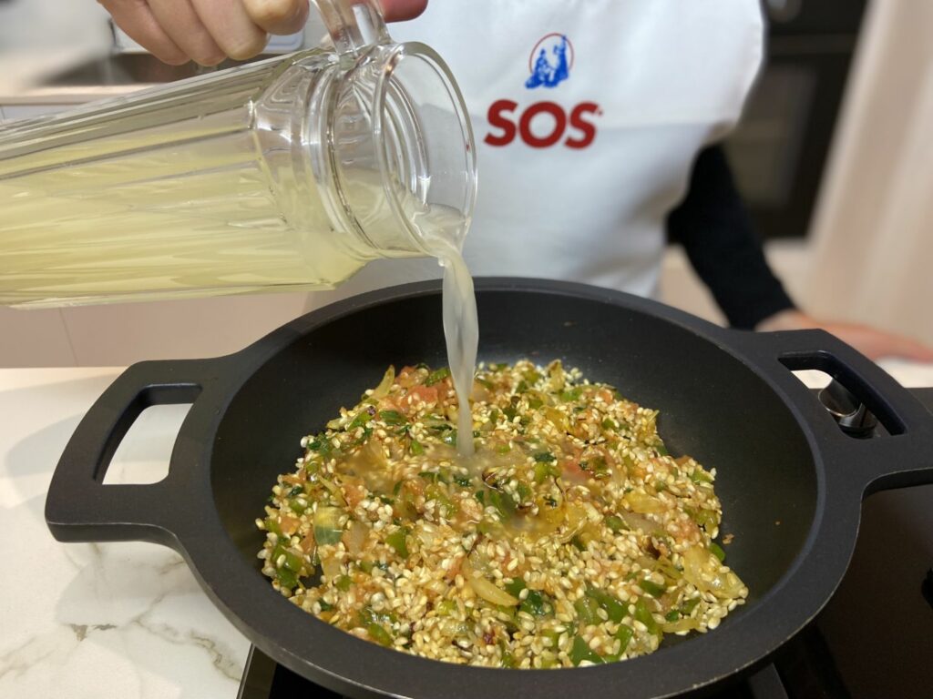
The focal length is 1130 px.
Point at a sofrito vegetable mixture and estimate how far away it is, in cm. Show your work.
Position in the image: (499, 525)
Edges: (268, 506), (720, 547)
Apparent span = sqrt((720 - 268)^2 + (547 - 506)^2) = 454 px
True span ≈ 20.7 cm
Distance from the camera = focal length * true span / apparent span = 1130 * 20.7 / 454 = 51.5 cm
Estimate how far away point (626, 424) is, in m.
0.576
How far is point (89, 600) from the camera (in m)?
0.478
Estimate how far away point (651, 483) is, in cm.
54.4
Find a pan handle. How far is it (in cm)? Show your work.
Position in the image: (100, 445)
Edges: (81, 541), (179, 361)
Apparent span = sqrt((179 - 81)^2 + (541 - 361)^2) = 205 px
True span ≈ 8.1 cm
Distance from the camera = focal length * true span / apparent span = 1130 * 8.1 / 205 = 44.6 cm
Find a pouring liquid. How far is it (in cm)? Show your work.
Position in the image: (456, 312)
Edges: (442, 207), (472, 454)
Apparent span = sqrt((472 - 442)^2 + (454 - 207)^2) = 249 px
True span ≈ 11.8 cm
Distance from the camera = focal length * true span / apparent span = 1130 * 11.8 / 249 = 53.6 cm
